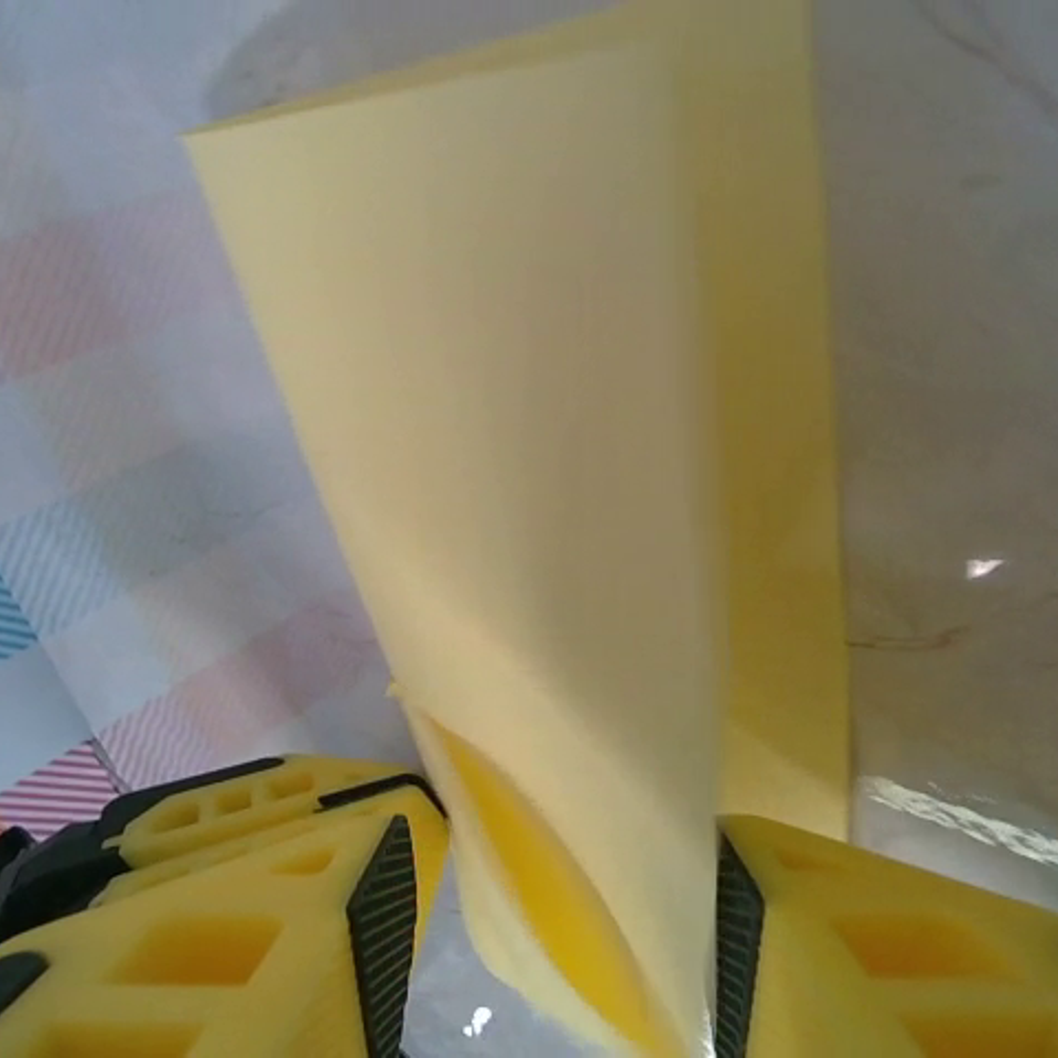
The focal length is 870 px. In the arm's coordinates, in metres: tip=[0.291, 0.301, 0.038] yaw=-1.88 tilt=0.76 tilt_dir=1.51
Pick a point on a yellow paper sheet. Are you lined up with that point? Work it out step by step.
Yellow paper sheet: pixel (527, 258)
Spot straight below the gripper: (694, 719)
Error right in the image: about -0.025 m
Error up in the image: about 0.053 m
Image right, in the arm's axes = (cos(yaw), sin(yaw)) = (cos(-1.88), sin(-1.88)) = (-0.304, -0.953)
Image up, in the arm's axes = (-sin(yaw), cos(yaw)) = (0.953, -0.304)
Move = error right * image right + error up * image up = -0.025 * (-0.304, -0.953) + 0.053 * (0.953, -0.304) = (0.058, 0.008) m
New position = tip + move = (0.291, 0.301) + (0.058, 0.008) = (0.349, 0.309) m
Distance to move = sqrt(0.058^2 + 0.008^2) = 0.059 m
Lined up (within 0.02 m)? 0.059 >= 0.02, so no
